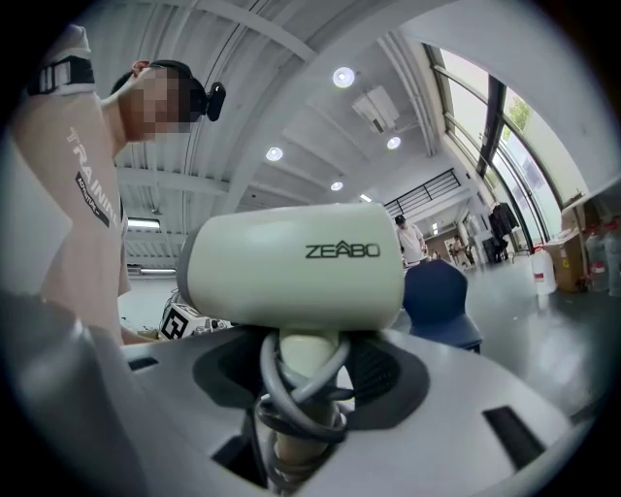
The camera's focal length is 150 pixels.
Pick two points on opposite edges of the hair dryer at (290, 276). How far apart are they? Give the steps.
Actual size ≈ 6.5 cm
Edge pixels: (288, 208), (292, 326)
Size in pixels = √((292 − 288)² + (326 − 208)²) = 118 px
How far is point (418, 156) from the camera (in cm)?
466.4
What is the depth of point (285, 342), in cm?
7.8
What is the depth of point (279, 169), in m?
5.473
